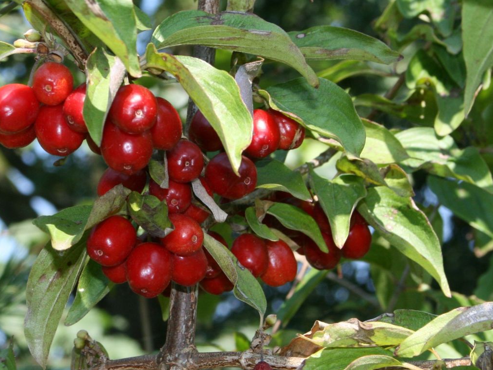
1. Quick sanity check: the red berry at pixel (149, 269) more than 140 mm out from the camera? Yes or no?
Yes.
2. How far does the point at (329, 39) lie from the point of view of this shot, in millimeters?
About 337 mm.
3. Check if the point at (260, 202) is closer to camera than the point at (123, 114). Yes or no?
No.
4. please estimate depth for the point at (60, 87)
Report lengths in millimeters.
About 305 mm.
